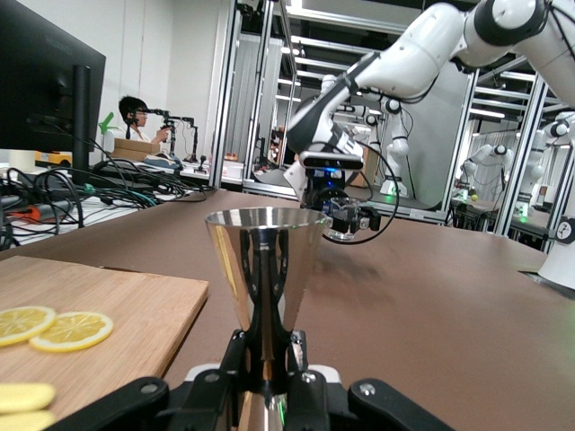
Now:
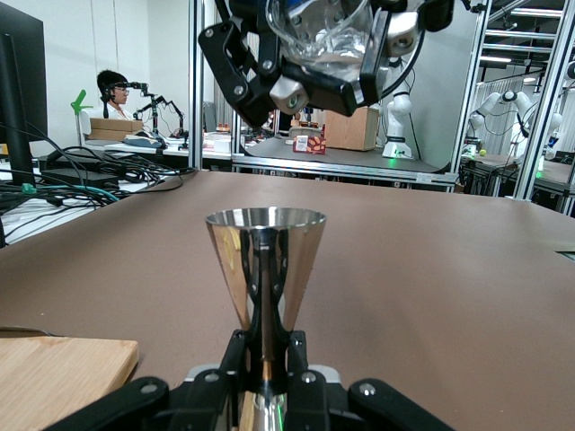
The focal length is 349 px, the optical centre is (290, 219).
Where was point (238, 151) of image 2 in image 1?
[249, 177]
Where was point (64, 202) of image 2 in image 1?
[113, 202]
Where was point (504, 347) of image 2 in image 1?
[460, 316]
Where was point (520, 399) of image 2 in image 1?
[464, 339]
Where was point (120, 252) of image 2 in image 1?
[172, 238]
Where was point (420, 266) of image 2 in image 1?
[405, 269]
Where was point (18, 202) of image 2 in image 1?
[82, 198]
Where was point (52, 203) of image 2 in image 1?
[104, 202]
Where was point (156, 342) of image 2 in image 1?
[216, 289]
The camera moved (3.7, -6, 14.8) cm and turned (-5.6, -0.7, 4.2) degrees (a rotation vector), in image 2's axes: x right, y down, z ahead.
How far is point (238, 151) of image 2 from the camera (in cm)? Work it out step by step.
In image 1: (249, 177)
Lens distortion: small
Without the rotation = (249, 177) rotated by (5.6, 0.7, -4.2) degrees = (248, 145)
Disparity in x = 248 - 238 = 10 px
Pixels from centre = 248 - 290 = -42 px
Depth = (focal length * move right - pixels from centre * move ahead) / disparity = (349 * 3.7 - (-42) * 14.8) / 10 = (1291.3 - (-621.6)) / 10 = 1912.9 / 10 = 191.3 cm
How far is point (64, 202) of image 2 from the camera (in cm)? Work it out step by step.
In image 1: (113, 202)
Lens distortion: small
Without the rotation = (113, 202) rotated by (5.6, 0.7, -4.2) degrees = (115, 181)
Disparity in x = 115 - 64 = 51 px
Pixels from centre = 115 - 290 = -175 px
Depth = (focal length * move right - pixels from centre * move ahead) / disparity = (349 * 3.7 - (-175) * 14.8) / 51 = (1291.3 - (-2590)) / 51 = 3881.3 / 51 = 76.1 cm
